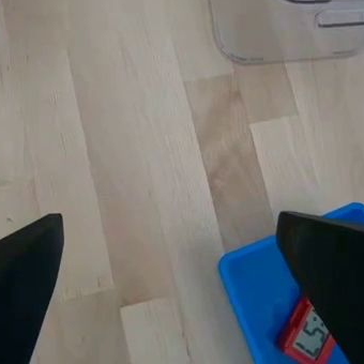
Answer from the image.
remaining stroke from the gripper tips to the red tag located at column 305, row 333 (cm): 11
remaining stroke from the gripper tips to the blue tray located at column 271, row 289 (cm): 13
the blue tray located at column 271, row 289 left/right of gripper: right
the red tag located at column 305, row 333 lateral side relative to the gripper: right
